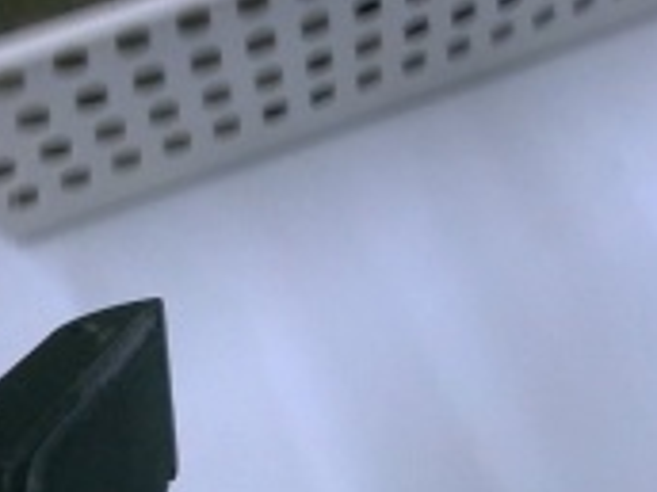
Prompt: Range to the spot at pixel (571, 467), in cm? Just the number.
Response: 22.0

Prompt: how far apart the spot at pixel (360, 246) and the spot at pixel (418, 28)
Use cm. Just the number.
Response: 6.8

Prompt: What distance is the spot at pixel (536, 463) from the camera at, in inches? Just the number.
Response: 8.7

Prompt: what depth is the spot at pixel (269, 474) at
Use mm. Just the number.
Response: 226

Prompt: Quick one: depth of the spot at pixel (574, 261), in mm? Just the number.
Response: 248

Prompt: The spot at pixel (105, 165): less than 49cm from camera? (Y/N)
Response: Y

